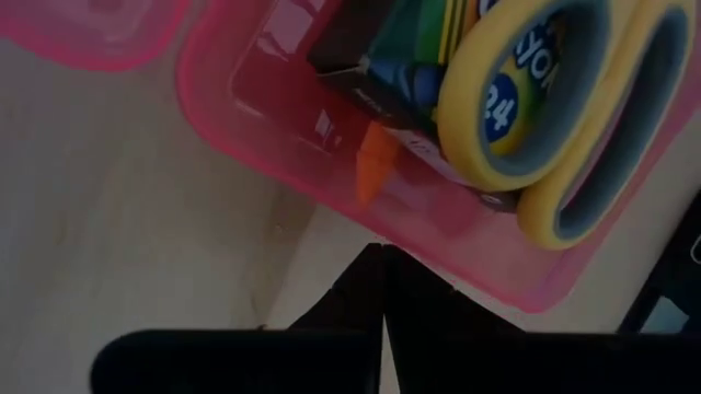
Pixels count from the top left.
Let me know the depth of the orange pencil. A rough figure will do.
Answer: 5 inches
What left-right and up-down translation of the end effector aligns it with the orange pencil, leaving depth alone? A rough figure will do.
Answer: left by 0 inches, up by 1 inch
